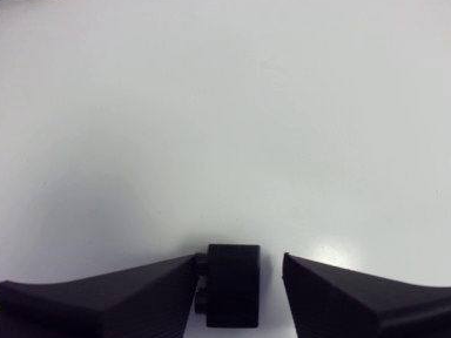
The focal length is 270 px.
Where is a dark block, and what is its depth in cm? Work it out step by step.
Position in the image: (231, 288)
Edge pixels: (206, 285), (258, 287)
Span in the image = √((258 − 206)² + (287 − 285)²) = 52 px
Physical span ≈ 2.2 cm
Distance = focal length × physical span ÷ span in the image = 270 × 2.2 ÷ 52 = 11.4 cm
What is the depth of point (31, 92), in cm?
13.5
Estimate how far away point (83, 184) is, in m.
0.125
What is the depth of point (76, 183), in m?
0.124
